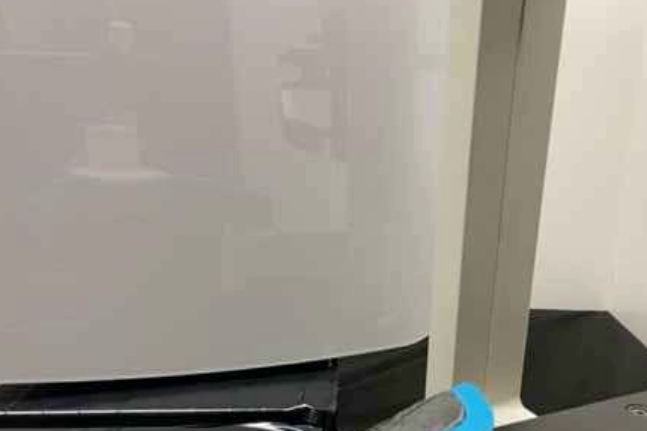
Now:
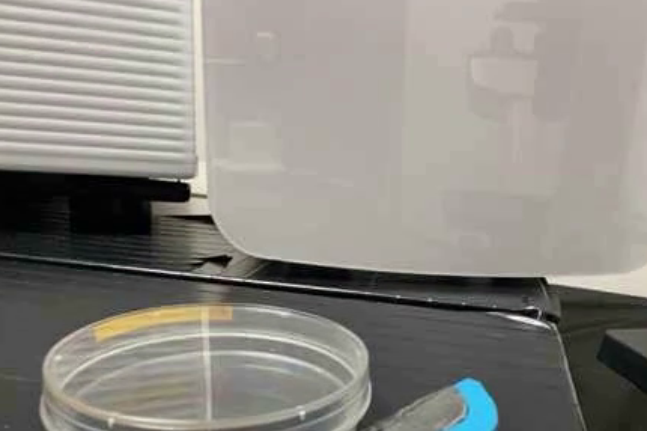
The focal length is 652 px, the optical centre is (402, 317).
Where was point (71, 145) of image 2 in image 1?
out of view
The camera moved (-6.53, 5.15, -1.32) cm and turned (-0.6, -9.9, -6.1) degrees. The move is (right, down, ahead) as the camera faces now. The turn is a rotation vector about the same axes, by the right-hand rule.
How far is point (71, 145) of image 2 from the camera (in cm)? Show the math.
Same point in image 1: out of view, so can't triangulate
Depth: about 39.0 cm
